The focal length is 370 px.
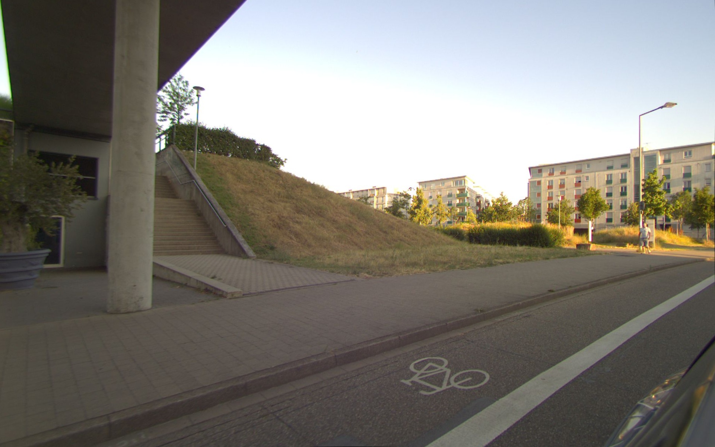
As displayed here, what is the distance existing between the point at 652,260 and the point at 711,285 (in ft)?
22.2

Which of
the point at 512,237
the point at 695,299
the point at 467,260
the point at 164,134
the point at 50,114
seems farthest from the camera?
the point at 512,237

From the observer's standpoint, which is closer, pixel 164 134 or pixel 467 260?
pixel 467 260

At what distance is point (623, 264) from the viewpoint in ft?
44.5

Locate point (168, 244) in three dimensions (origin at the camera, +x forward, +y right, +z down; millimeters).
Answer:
(13855, -6895, 908)

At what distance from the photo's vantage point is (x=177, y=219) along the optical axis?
15497 millimetres

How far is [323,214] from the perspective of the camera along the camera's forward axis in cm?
2068

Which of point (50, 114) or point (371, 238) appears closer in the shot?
point (50, 114)

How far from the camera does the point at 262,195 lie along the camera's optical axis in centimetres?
1954

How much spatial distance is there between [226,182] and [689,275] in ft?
62.3

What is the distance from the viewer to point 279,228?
16430mm

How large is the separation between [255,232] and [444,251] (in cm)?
839

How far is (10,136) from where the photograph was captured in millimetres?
15022

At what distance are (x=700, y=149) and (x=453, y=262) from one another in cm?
8816

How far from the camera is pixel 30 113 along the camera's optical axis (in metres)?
14.2

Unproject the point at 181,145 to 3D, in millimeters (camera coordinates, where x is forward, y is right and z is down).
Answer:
(21528, -9955, -4155)

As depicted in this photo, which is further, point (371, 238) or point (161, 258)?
point (371, 238)

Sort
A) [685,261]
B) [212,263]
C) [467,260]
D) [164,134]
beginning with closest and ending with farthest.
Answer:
[212,263] < [467,260] < [685,261] < [164,134]

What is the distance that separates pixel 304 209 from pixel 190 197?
5.69 m

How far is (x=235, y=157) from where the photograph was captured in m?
23.7

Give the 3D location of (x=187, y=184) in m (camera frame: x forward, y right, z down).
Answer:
(18.67, -8.37, -1.69)

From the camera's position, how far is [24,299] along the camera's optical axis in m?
6.78

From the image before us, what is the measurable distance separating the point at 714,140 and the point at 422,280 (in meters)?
92.1
